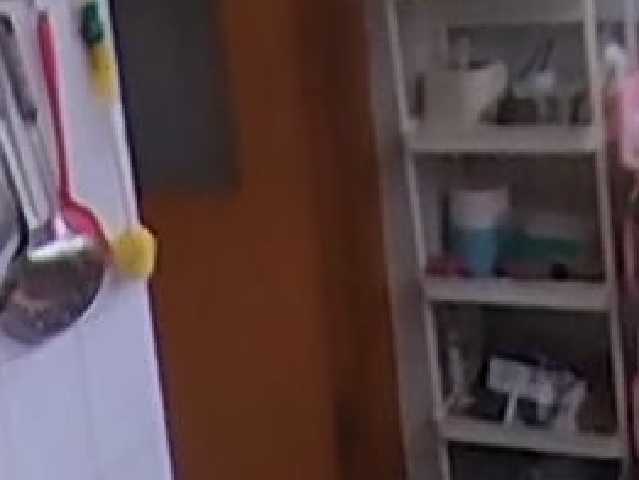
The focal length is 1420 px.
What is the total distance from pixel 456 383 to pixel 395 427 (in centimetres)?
12.8

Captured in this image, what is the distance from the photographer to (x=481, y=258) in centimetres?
227.9

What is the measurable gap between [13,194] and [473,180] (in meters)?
1.070

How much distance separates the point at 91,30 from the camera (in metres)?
1.579

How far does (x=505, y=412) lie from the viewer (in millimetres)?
2317

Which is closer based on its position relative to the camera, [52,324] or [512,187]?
[52,324]

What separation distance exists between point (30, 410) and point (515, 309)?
0.948 m

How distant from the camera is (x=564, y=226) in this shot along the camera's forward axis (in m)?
2.141

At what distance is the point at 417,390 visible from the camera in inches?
93.09

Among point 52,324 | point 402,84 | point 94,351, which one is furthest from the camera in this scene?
point 402,84

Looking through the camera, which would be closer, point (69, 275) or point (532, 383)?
point (69, 275)

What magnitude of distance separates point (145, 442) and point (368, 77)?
78.0 cm

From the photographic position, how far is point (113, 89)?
167.5 centimetres

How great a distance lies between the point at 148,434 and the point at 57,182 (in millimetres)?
347

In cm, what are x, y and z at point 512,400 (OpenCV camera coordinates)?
(30.5, 25.4, 225.5)

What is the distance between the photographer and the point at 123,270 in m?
1.620

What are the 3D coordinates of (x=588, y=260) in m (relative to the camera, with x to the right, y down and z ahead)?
(0.409, 0.032, 2.185)

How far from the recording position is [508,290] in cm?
233.3

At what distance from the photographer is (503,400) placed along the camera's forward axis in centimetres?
229.0

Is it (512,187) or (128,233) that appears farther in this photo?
(512,187)

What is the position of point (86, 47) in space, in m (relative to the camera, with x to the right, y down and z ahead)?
(-0.258, -0.214, 1.568)

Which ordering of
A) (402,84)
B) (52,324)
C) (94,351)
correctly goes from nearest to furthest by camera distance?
(52,324), (94,351), (402,84)

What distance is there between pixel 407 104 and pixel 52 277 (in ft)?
2.912
